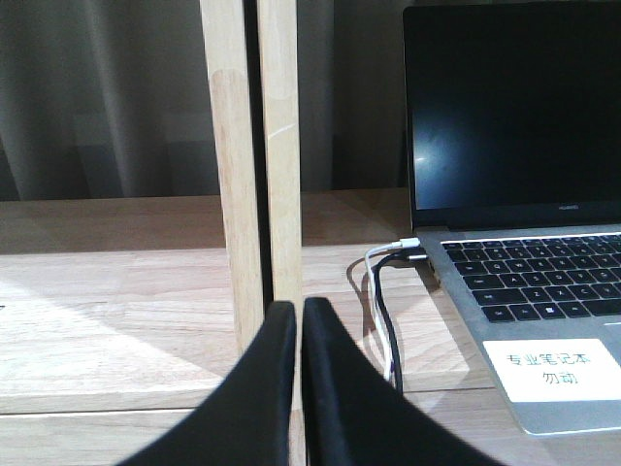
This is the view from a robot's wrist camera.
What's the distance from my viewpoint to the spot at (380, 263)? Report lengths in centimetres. 41.8 centimetres from the camera.
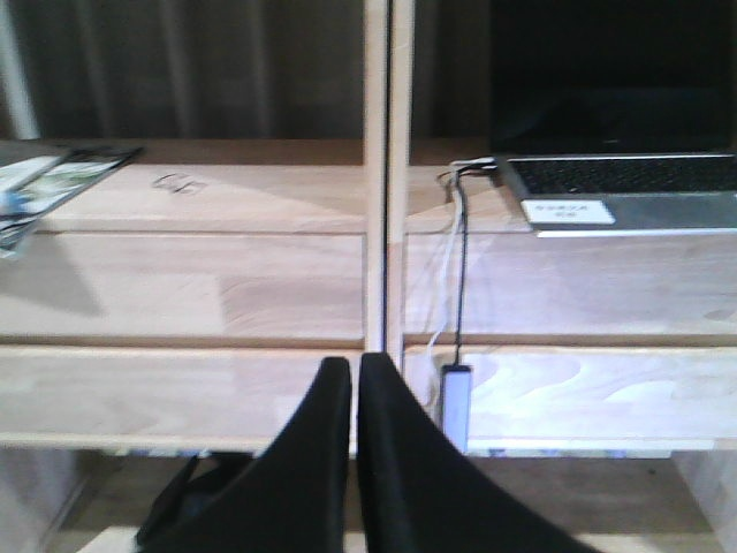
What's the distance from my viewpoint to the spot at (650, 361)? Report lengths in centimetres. 66.9 centimetres from the camera.
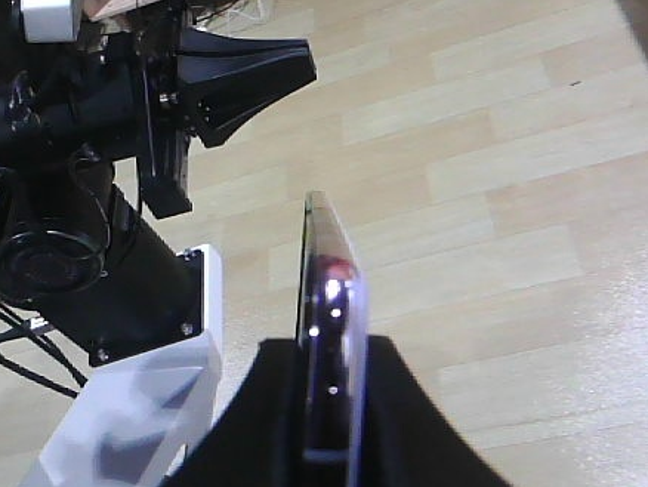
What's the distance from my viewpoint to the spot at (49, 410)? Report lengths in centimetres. 163.0 centimetres from the camera.
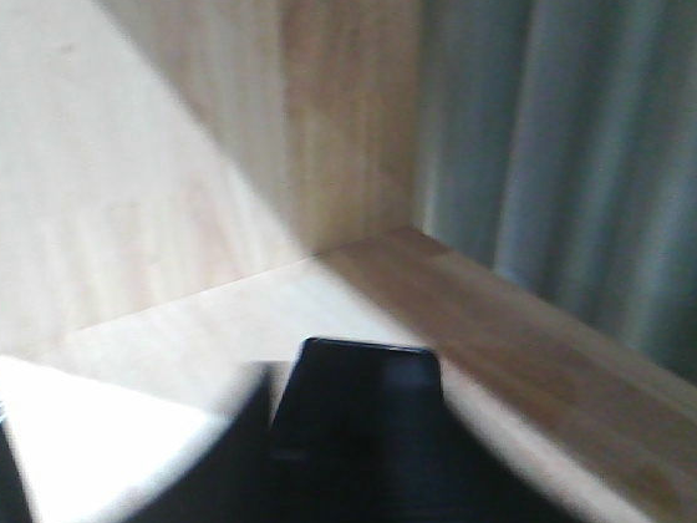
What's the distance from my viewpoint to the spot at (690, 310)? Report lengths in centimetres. 38.4 centimetres from the camera.
